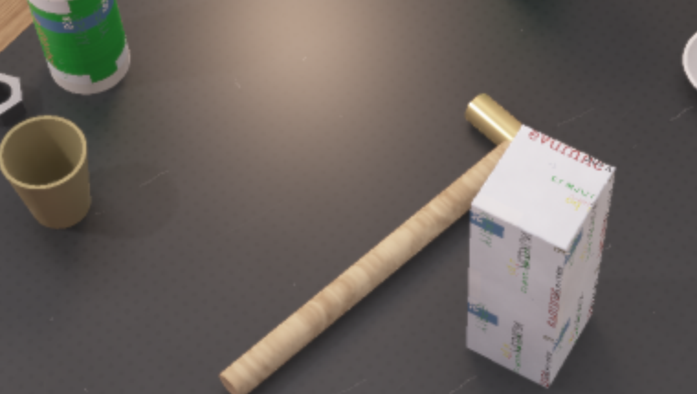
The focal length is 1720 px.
Out of the cup at column 44, row 164 and the box at column 536, row 253, closest to the camera is the box.
Point column 483, row 281 lies at roughly 124 cm from the camera.
By my estimate, the hammer at column 376, row 259 is 136 cm from the camera.
distance from the hammer at column 376, row 259 to the cup at column 44, row 164 is roughly 28 cm
The range from the camera to point column 514, row 339 is 129 cm.
